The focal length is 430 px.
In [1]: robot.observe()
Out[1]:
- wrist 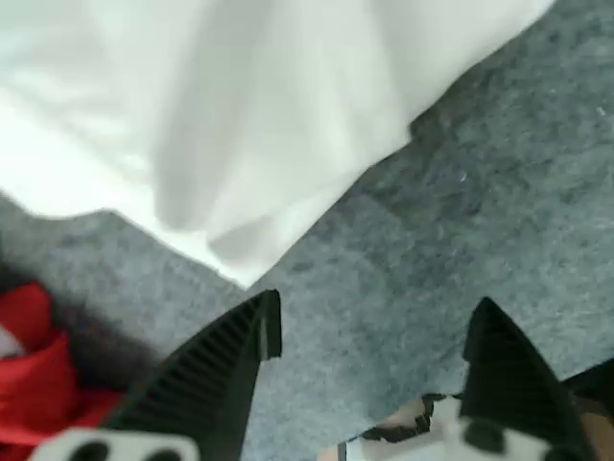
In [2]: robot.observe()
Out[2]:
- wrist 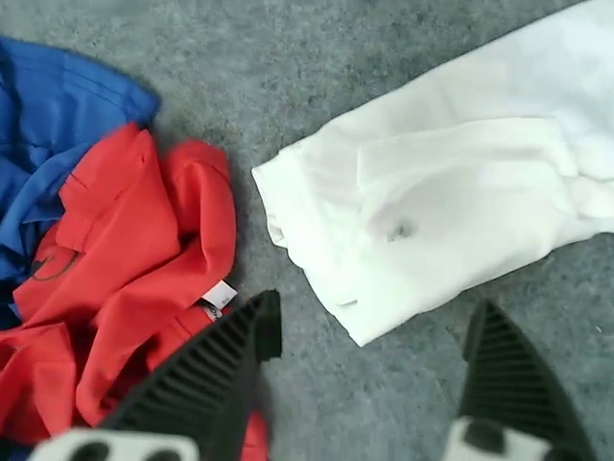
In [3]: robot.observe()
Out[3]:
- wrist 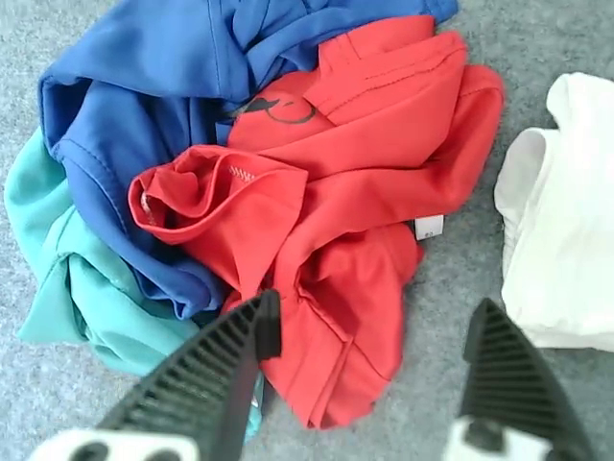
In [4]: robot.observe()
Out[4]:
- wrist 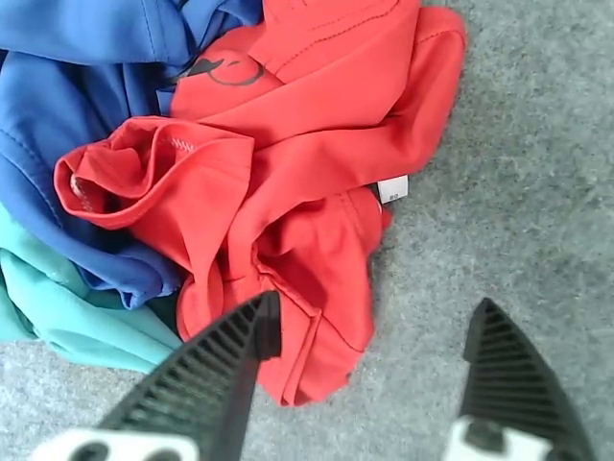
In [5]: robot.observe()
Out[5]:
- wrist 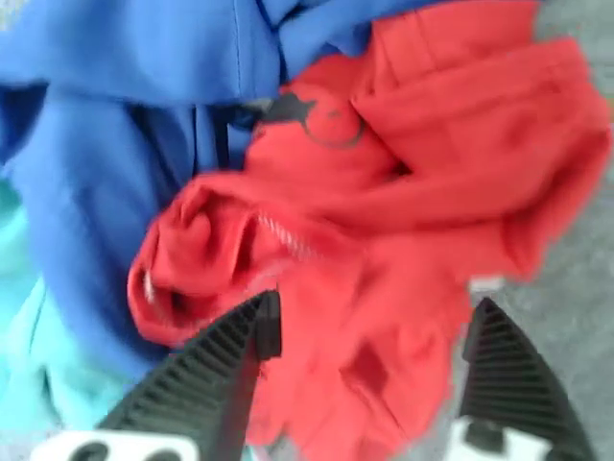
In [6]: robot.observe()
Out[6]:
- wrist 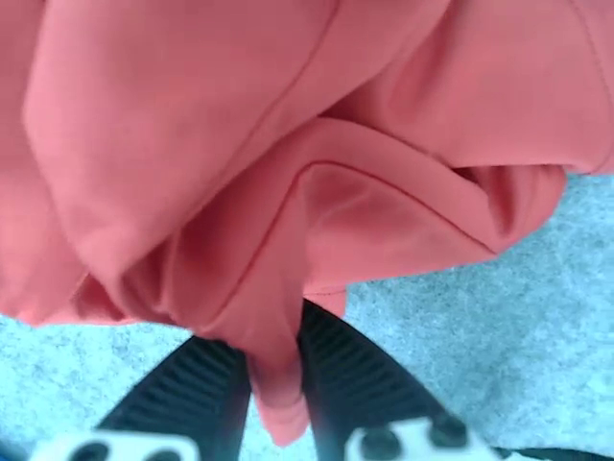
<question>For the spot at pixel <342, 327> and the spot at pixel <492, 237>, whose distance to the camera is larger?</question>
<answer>the spot at pixel <492, 237></answer>
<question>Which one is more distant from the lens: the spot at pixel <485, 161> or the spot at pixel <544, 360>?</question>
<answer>the spot at pixel <544, 360></answer>
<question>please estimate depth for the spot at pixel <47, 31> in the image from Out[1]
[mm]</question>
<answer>90mm</answer>
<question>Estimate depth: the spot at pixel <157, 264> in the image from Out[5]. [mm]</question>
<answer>139mm</answer>
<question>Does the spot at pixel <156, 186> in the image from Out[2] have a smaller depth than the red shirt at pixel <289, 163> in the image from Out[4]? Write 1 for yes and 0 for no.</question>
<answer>0</answer>
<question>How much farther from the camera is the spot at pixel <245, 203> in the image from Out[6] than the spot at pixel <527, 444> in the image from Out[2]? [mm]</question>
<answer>31mm</answer>
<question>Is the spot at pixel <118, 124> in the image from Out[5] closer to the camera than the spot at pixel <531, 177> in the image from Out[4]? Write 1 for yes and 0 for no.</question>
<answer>1</answer>
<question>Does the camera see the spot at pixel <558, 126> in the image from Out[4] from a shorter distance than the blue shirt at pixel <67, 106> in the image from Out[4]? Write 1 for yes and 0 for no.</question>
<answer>0</answer>
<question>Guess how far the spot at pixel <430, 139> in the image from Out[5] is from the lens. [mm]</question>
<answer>163mm</answer>
